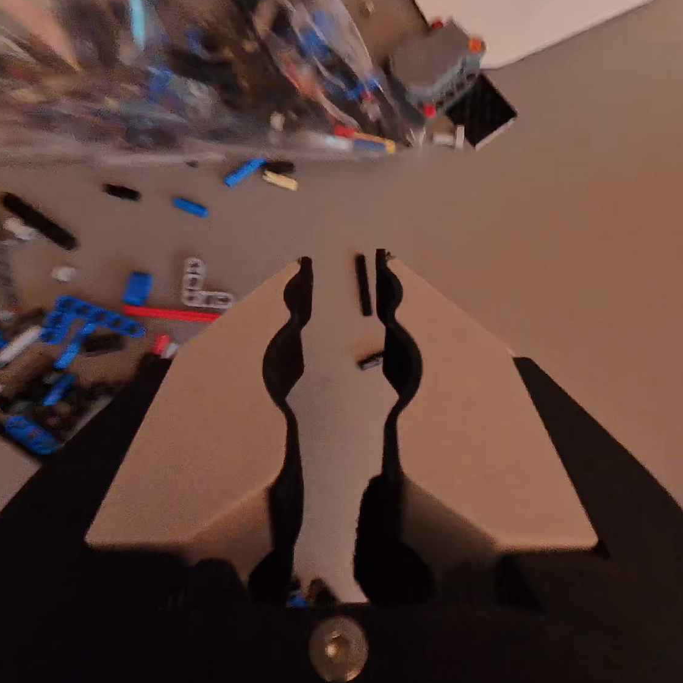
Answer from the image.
Query: Please report the distance between the lens and the point at (485,50).
Result: That's 24.2 centimeters.
Query: Please tell me the depth of the point at (203,131) as seen from the camera.
Result: I'd estimate 21.8 centimeters.
Query: What distance separates the point at (288,655) from the camera?
Result: The point at (288,655) sits about 5.1 centimeters away.
Query: Quick one: the point at (182,408) nearer the lens than the point at (64,129)?
Result: Yes
Query: From the camera's point of view, is the point at (572,210) more than 10 centimeters away?
Result: Yes
Query: Not the pixel distance, the real one: how far is the point at (64,129) from the point at (537,301)?
Result: About 25.2 centimeters apart.
